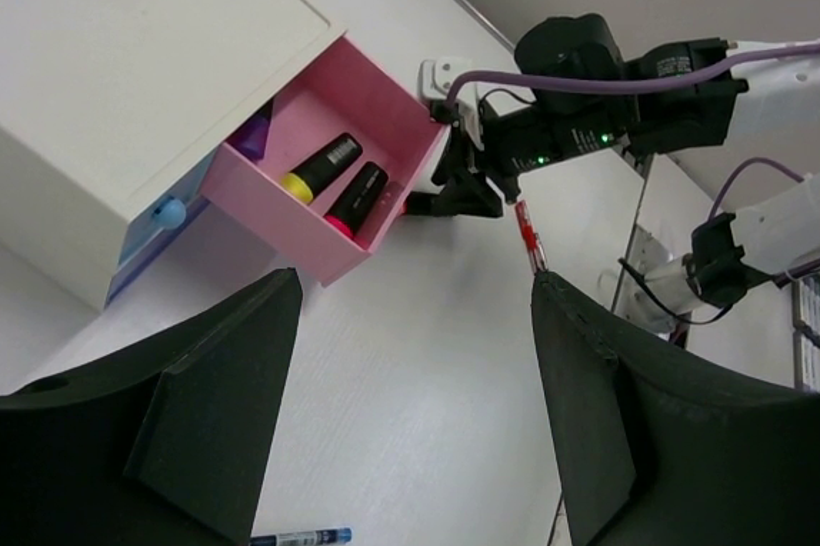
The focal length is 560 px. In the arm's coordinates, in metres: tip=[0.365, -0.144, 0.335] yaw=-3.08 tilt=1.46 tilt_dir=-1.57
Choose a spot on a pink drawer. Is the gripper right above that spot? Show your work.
Pink drawer: pixel (342, 95)
Spot straight below the gripper: (207, 464)
Error right in the image ≈ 0.037 m
Error up in the image ≈ 0.276 m
Image right, in the arm's axes = (cos(yaw), sin(yaw)) = (cos(-3.08), sin(-3.08)) = (-0.998, -0.062)
Image up, in the arm's axes = (-sin(yaw), cos(yaw)) = (0.062, -0.998)
Move = error right · image right + error up · image up = 0.037 · (-0.998, -0.062) + 0.276 · (0.062, -0.998) = (-0.020, -0.278) m
New position = tip + move = (0.365, -0.144) + (-0.020, -0.278) = (0.345, -0.422) m
Distance to move = √((-0.020)² + (-0.278)²) = 0.279 m
Lined up (within 0.02 m)? 0.279 ≥ 0.02, so no
